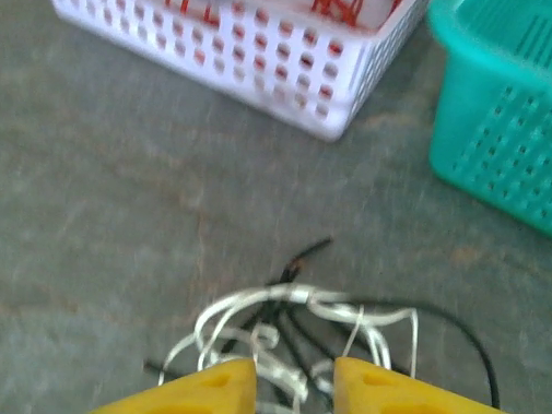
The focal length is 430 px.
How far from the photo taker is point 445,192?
26.4 centimetres

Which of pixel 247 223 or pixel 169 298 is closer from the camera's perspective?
pixel 169 298

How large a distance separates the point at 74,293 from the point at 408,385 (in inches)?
6.99

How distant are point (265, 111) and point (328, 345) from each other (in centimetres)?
16.1

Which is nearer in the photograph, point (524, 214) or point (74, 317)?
point (74, 317)

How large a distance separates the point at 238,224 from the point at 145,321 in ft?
0.229

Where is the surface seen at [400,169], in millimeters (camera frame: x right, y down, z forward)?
(80, -24, 272)

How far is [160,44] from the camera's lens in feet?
0.953

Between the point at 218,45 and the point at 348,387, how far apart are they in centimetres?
23.8

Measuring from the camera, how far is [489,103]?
196 mm

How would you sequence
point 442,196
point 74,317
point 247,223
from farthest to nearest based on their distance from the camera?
point 442,196, point 247,223, point 74,317

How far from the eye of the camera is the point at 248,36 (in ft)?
0.805

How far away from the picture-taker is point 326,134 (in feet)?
0.901

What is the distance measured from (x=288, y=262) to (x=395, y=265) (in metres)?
0.059

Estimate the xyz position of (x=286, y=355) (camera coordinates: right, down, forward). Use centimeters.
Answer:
(0.5, 6.9, 19.7)

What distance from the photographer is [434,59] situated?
34.8 centimetres

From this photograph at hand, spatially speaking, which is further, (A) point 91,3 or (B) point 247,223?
(A) point 91,3

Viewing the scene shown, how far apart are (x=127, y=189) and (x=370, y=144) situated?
6.07 inches

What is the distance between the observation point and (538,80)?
163 mm

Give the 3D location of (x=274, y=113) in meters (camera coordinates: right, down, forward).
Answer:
(0.000, -0.062, 0.284)

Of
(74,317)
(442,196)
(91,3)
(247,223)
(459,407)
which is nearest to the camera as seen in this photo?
(459,407)

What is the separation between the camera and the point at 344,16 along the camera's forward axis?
35.6 cm

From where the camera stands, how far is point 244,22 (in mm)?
238
